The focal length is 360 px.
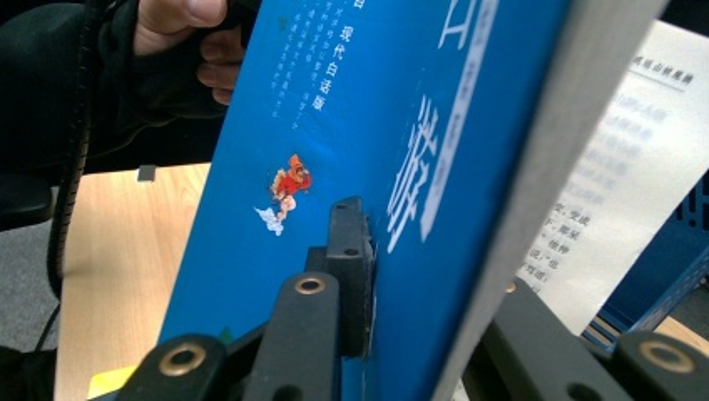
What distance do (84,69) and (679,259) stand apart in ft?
1.736

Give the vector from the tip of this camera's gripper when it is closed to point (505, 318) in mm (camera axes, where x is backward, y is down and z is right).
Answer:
(49, 14, 18)

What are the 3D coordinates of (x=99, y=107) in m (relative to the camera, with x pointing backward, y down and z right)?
(-0.260, -0.067, -0.183)

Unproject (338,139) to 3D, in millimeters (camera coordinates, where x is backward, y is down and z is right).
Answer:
(-138, -23, -6)

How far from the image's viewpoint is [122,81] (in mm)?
226

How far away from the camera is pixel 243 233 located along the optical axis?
16.6 cm

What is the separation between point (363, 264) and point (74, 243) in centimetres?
42.1

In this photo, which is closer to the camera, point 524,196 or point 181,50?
point 524,196

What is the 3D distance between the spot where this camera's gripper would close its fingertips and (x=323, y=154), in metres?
0.044

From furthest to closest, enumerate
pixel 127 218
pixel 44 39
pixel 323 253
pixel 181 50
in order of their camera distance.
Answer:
1. pixel 127 218
2. pixel 44 39
3. pixel 181 50
4. pixel 323 253

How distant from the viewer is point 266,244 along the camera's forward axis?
156 millimetres

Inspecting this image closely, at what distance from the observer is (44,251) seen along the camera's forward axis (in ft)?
3.933

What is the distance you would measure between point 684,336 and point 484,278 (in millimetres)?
531

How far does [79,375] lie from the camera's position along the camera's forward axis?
26.9 cm

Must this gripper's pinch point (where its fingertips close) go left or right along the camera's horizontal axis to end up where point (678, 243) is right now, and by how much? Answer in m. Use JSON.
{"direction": "right", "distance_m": 0.307}

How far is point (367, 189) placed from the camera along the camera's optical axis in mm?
121

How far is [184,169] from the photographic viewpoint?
0.540m

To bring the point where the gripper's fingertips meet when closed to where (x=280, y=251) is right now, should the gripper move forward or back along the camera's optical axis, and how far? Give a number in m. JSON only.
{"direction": "forward", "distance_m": 0.036}

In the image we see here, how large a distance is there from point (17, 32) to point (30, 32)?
0.037 ft

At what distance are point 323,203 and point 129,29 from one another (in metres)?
0.173

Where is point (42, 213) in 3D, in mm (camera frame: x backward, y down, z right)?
(-374, 13, -323)

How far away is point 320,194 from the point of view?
0.462ft

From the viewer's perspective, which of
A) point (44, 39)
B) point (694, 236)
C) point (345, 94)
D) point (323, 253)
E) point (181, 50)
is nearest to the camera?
point (323, 253)

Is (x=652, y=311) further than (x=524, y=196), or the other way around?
(x=652, y=311)

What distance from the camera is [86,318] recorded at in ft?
1.013

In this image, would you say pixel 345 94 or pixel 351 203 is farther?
pixel 345 94
